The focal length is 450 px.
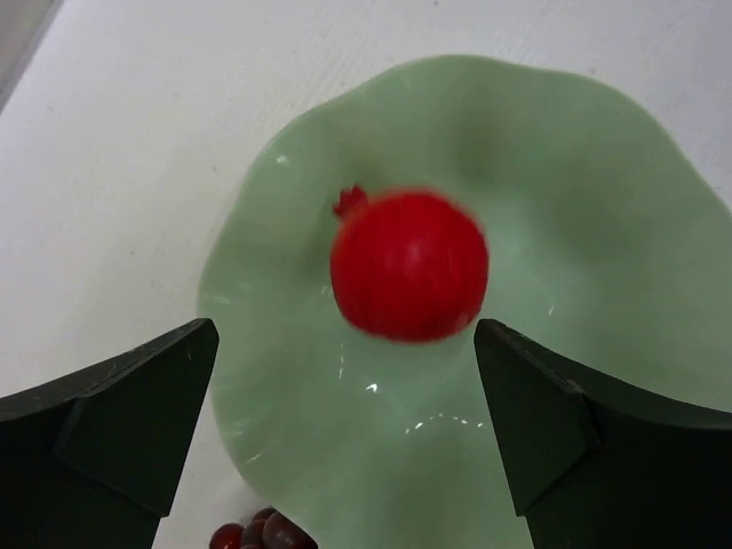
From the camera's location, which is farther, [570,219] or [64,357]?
[64,357]

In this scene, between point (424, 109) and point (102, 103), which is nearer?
point (424, 109)

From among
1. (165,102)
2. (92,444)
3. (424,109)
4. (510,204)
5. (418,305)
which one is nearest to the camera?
(92,444)

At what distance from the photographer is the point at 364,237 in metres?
0.179

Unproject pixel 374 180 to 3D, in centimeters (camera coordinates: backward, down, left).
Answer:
(-22.2, -5.0, -0.9)

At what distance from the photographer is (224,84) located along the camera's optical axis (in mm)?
273

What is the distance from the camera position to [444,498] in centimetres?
21.5

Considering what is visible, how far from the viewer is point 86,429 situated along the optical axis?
0.082m

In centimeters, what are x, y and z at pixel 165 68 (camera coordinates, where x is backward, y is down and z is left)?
(-28.1, -13.5, 12.2)

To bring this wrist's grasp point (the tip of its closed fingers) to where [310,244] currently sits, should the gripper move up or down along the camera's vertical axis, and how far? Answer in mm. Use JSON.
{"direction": "up", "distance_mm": 35}

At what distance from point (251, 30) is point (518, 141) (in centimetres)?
18.0

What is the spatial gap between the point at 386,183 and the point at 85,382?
0.549 feet

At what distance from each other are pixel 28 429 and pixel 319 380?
16.9 cm

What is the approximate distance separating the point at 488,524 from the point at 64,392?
0.192m

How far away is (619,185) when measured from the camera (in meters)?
0.194

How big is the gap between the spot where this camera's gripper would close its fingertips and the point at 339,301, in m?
0.045

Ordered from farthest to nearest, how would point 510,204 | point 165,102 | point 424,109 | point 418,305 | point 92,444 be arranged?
point 165,102, point 510,204, point 424,109, point 418,305, point 92,444

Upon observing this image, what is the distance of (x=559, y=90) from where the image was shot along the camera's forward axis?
0.183 m

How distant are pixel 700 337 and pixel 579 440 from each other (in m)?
0.145

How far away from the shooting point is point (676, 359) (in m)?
0.190

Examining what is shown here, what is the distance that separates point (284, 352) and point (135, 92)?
0.198 meters

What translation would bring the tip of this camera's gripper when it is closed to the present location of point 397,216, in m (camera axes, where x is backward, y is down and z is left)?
(-0.027, -0.042, -0.021)

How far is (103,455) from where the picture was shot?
0.287 ft

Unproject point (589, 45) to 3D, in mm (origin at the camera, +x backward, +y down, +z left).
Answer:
(-239, -128, -126)

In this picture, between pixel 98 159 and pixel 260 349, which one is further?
pixel 98 159

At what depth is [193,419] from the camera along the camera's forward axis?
135mm

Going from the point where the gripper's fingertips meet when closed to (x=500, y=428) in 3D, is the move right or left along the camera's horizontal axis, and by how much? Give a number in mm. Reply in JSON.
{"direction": "right", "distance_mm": 45}
